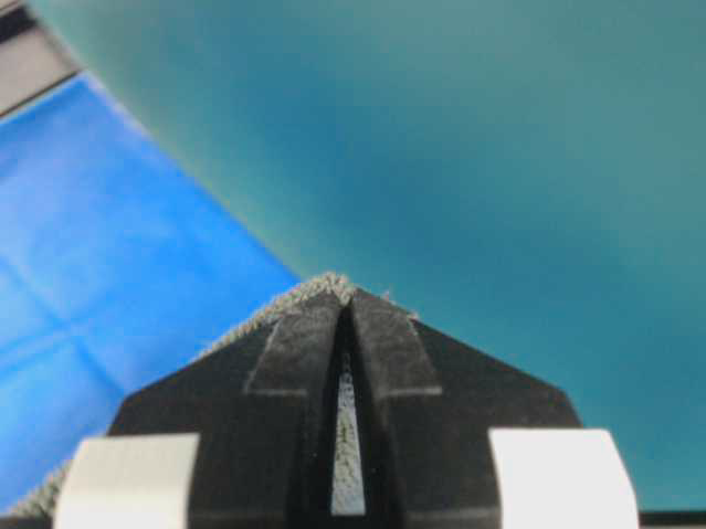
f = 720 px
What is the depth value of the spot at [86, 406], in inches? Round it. 19 inches
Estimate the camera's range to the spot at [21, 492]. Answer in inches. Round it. 17 inches
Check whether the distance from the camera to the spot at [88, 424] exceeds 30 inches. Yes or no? no
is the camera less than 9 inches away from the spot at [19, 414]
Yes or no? no
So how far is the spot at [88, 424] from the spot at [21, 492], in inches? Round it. 2 inches
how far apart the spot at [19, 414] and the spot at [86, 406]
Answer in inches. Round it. 2 inches
